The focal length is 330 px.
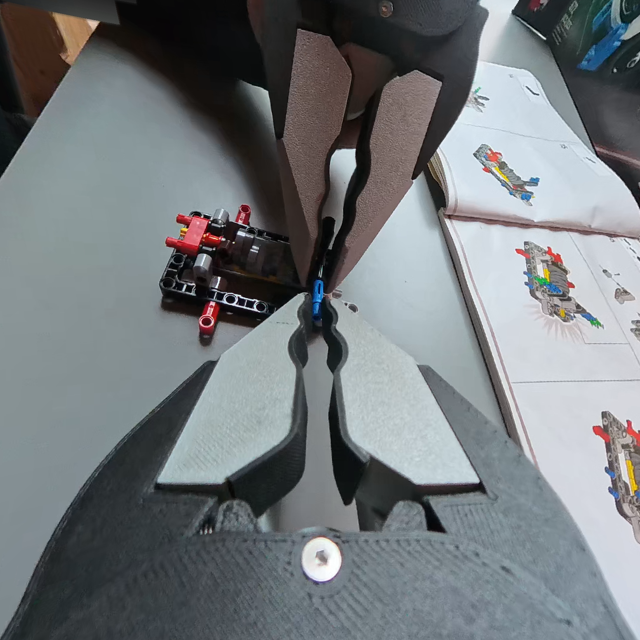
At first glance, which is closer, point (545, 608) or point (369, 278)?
point (545, 608)

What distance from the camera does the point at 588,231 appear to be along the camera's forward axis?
11.22 inches

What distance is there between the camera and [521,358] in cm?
20.4

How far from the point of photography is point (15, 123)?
30.8 centimetres

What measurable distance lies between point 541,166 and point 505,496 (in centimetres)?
34.8

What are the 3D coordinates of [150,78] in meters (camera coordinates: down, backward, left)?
(-0.182, -0.259, 0.129)

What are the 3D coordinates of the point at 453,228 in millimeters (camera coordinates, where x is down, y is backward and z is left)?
(-67, -248, -99)

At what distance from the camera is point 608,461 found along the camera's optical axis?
0.18 metres

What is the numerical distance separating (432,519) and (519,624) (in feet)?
0.06

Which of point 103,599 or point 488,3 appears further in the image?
point 488,3

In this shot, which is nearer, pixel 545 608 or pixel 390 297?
pixel 545 608

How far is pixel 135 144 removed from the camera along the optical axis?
22.4 centimetres

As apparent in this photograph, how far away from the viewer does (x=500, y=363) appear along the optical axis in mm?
200

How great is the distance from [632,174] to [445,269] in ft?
0.80

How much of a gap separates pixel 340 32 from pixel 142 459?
0.558 ft

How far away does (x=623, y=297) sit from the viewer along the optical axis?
0.25m

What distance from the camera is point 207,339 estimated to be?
0.17 metres

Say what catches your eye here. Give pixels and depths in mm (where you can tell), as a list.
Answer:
- part-built lego assembly (223, 261): 177 mm
- open instruction booklet (566, 321): 228 mm
- blue pin (317, 299)
- grey table (74, 192): 196 mm
